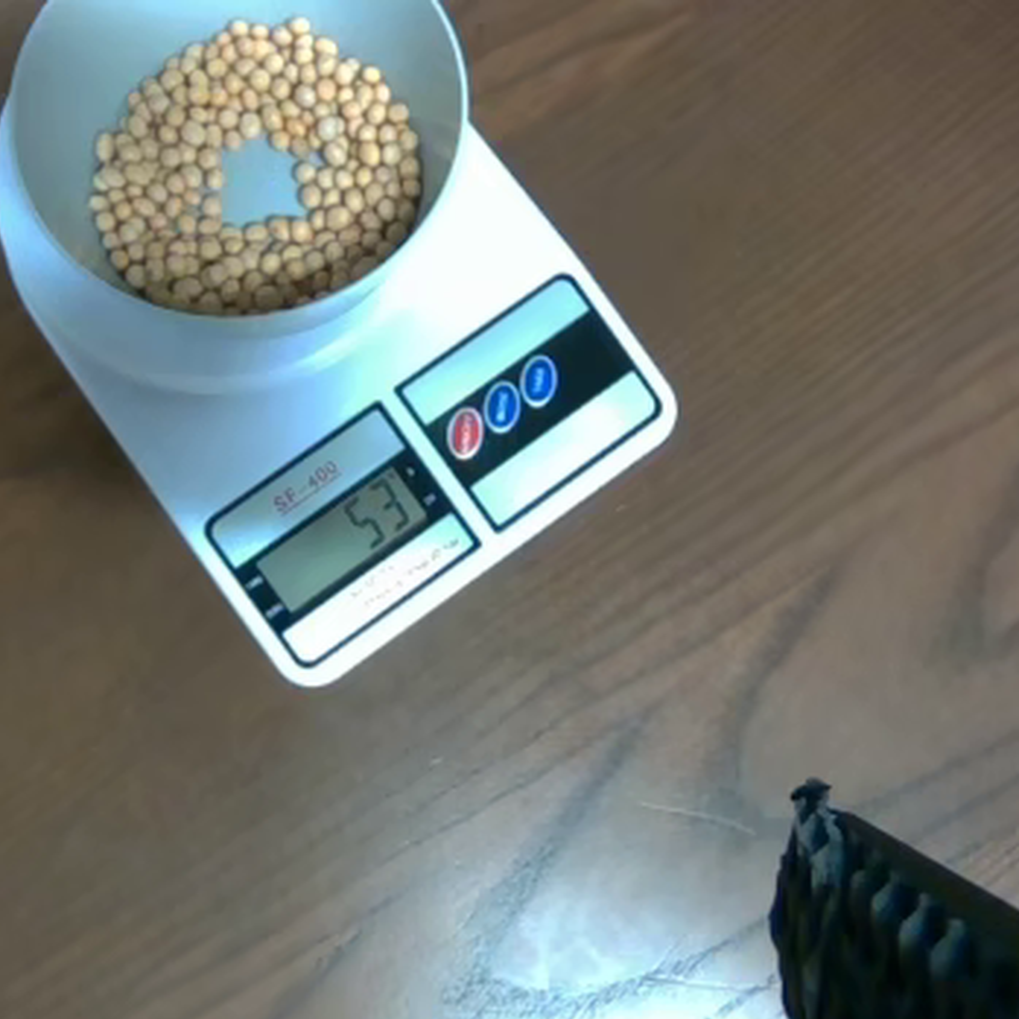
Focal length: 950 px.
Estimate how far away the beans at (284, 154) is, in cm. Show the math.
Actual size ≈ 9.6 cm
Edge pixels: (102, 246), (394, 100)
Apparent size = √((394 - 102)² + (246 - 100)²) = 326 px
Distance = focal length · actual size / apparent size = 950 · 9.6 / 326 = 28.0 cm
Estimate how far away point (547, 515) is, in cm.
29.8
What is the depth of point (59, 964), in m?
0.292
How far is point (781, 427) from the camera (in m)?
0.315
